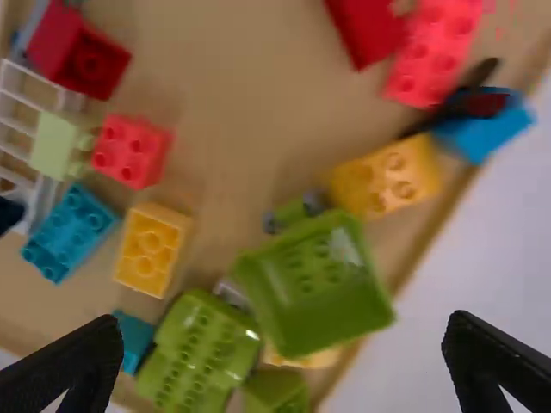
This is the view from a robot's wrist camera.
Which side edge, left or right, would the yellow block at (156, 230) leave the frame through if it took the shortest horizontal path out?

left

If the image were flipped so that up becomes down, which side of the red block at (73, 55) would the yellow block at (156, 230) be on, left or right?

right

